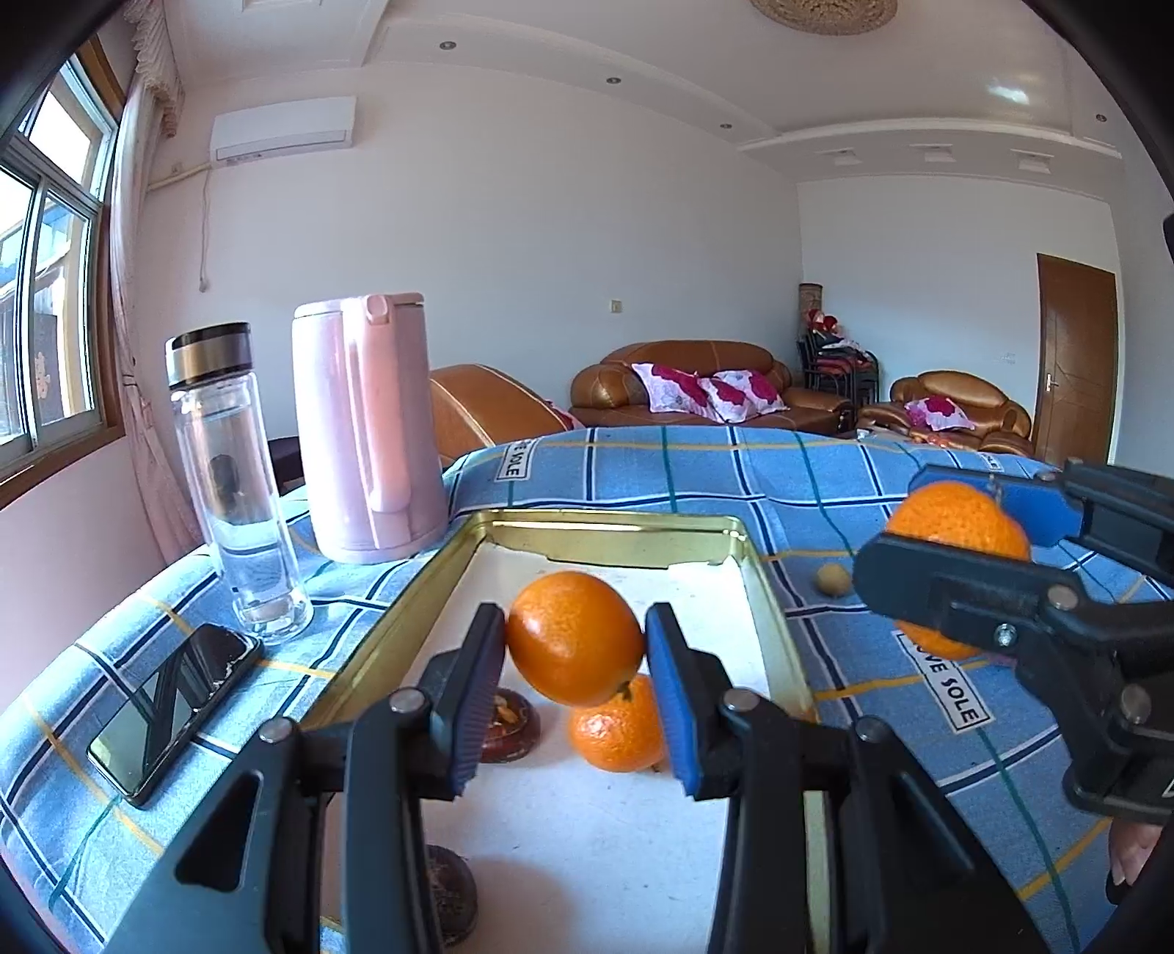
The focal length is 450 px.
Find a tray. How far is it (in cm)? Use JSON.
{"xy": [585, 859], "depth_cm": 12.8}
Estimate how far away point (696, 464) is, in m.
0.448
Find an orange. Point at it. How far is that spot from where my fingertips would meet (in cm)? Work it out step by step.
Where the fingertips would meet: pixel (573, 619), depth: about 13.1 cm
Orange: pixel (572, 634), depth: about 11.1 cm
Forward = object depth - fingertip depth = 11.1 - 13.1 = -2.0 cm
Right of the fingertips: about 0.0 cm
Down from the fingertips: about -0.1 cm
Straight-line distance = sqrt(forward^2 + right^2 + down^2) = sqrt((-2.0)^2 + 0.0^2 + (-0.1)^2) = 2.0 cm
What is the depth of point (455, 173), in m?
1.992
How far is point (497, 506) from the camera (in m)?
0.435
